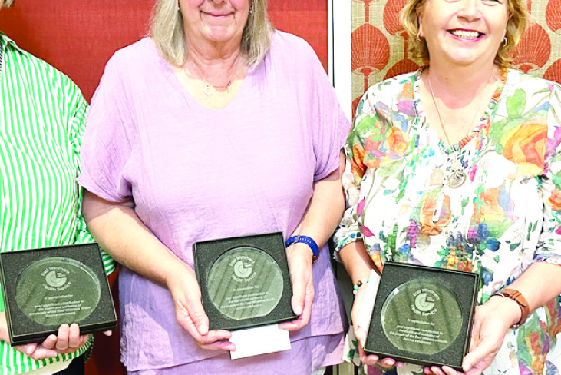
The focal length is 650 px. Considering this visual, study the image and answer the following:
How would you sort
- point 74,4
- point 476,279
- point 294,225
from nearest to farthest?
point 476,279
point 294,225
point 74,4

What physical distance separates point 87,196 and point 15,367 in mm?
442

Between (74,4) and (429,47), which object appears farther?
(74,4)

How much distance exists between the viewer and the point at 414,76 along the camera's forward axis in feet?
5.56

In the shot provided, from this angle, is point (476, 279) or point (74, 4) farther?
point (74, 4)

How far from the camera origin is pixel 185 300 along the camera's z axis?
5.18 feet

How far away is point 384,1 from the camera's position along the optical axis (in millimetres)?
1982

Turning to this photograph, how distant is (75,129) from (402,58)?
1.01 meters

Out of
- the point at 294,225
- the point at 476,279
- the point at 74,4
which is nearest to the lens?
the point at 476,279

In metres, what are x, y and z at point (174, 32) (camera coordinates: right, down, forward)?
(-0.27, -0.39, 1.65)

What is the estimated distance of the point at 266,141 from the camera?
64.3 inches

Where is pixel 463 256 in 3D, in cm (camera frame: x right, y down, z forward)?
(44, 17, 153)

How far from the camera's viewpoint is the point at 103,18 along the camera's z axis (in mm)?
2059

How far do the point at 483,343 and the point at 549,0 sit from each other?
3.72 feet

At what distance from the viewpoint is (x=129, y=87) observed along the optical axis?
1.63m

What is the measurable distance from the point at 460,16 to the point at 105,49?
114cm

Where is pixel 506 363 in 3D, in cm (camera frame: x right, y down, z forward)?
(54, 42, 153)

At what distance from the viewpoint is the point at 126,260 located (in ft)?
5.51

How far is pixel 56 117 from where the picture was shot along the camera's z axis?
1.72m

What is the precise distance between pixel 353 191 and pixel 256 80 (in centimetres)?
39

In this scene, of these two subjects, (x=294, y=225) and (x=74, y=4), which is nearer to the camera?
(x=294, y=225)

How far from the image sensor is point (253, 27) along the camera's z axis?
1683mm

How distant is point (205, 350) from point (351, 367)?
68cm
